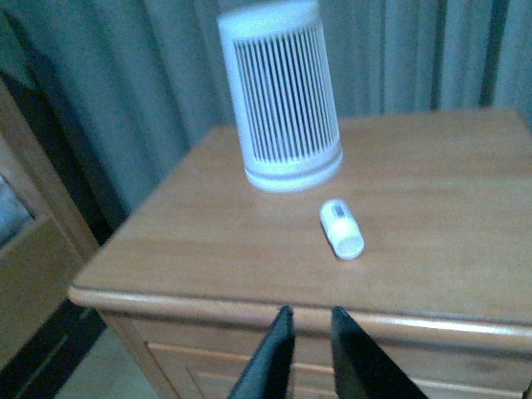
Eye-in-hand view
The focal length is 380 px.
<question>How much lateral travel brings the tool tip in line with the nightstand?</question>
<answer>Right: 17.1 centimetres.</answer>
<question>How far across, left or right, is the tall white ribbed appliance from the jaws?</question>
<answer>Left: 0.7 centimetres.</answer>
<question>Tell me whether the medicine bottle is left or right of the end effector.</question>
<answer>Right.</answer>
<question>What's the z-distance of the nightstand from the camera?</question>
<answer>About 39.7 centimetres.</answer>
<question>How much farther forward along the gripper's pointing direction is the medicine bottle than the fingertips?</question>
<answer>About 24.2 centimetres.</answer>
